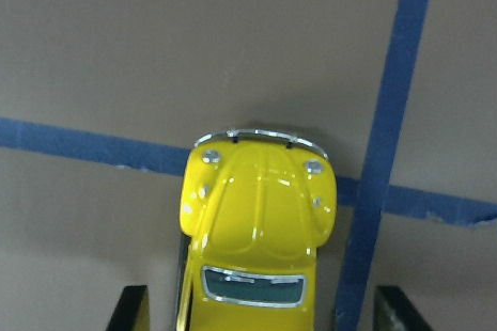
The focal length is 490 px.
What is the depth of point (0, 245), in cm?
17.2
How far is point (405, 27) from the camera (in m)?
0.16
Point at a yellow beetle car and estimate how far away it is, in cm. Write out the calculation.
Position in the image: (259, 187)
Endpoints: (187, 254), (315, 265)
Apparent size = √((315 - 187)² + (265 - 254)²) = 128 px
Actual size ≈ 3.7 cm
Depth = focal length × actual size / apparent size = 490 × 3.7 / 128 = 14.2 cm
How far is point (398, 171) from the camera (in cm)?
17.0
